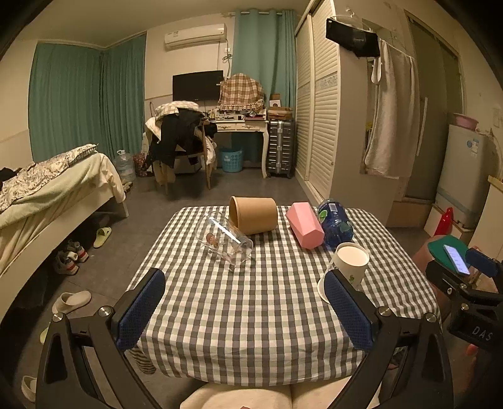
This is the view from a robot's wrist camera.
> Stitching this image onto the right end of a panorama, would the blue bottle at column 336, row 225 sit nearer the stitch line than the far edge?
no
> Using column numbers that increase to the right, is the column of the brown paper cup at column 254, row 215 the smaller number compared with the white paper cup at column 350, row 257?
yes
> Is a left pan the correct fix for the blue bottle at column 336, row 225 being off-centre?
no
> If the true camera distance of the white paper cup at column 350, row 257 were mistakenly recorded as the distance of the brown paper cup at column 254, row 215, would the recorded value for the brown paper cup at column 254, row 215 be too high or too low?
too low
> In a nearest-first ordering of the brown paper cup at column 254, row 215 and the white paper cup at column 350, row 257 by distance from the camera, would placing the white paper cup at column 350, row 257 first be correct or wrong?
correct
